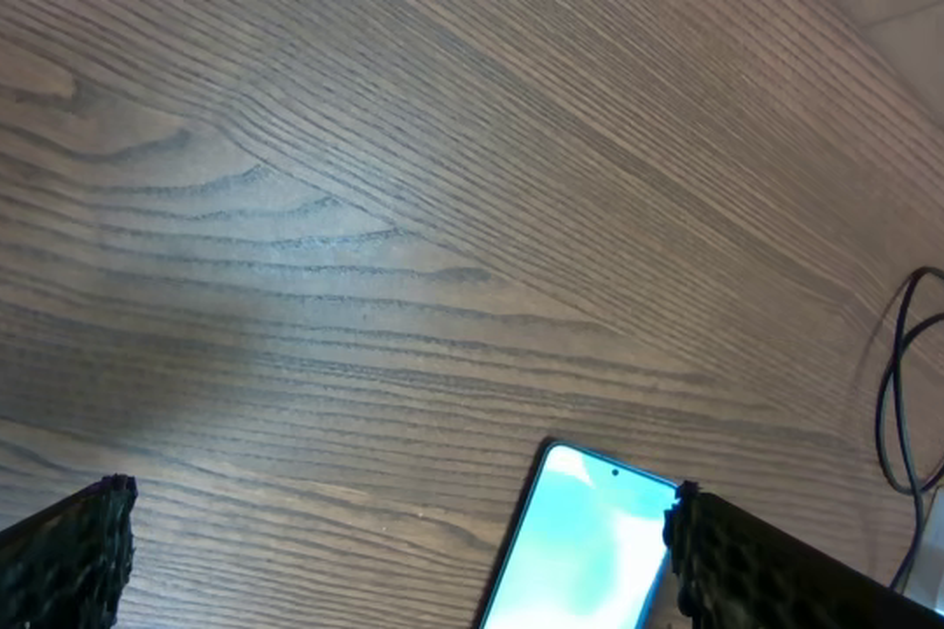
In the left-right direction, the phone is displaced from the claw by 95 mm right.
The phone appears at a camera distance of 319 mm.
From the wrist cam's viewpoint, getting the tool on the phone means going down.
